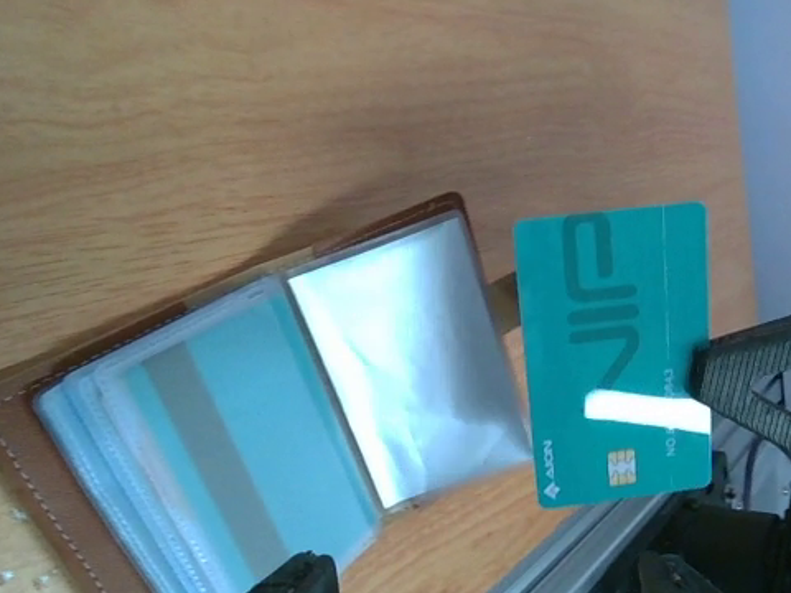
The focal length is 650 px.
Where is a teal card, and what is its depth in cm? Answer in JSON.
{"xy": [610, 282], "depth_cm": 17.9}
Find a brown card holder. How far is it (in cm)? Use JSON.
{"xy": [5, 427], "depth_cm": 14.2}
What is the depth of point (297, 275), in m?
0.197
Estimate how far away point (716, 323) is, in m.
0.522
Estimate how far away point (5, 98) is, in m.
0.147
